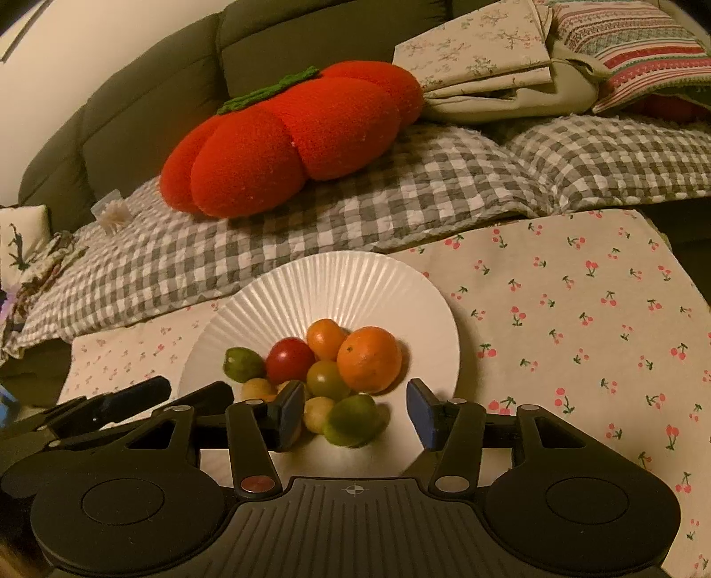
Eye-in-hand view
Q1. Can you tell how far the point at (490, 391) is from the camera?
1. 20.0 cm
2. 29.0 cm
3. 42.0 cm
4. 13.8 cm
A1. 1

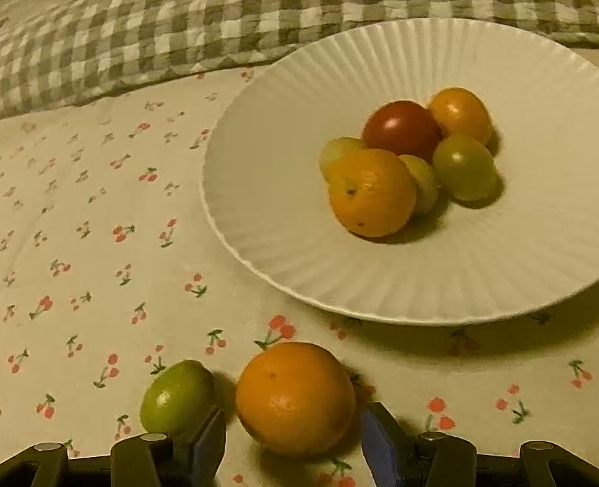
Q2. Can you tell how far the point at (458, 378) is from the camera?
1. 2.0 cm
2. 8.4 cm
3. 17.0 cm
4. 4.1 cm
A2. 3

